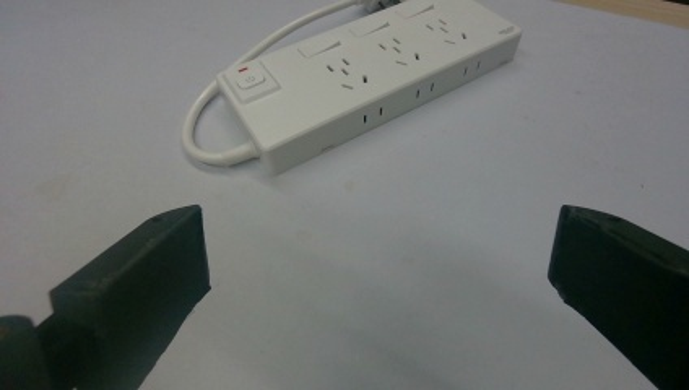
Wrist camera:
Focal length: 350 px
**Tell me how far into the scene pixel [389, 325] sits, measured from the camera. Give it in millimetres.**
169 millimetres

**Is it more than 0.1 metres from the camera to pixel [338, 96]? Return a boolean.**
true

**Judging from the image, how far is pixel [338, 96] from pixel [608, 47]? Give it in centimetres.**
23 centimetres

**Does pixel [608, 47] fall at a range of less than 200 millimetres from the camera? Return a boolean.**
false

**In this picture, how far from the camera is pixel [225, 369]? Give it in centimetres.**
16 centimetres

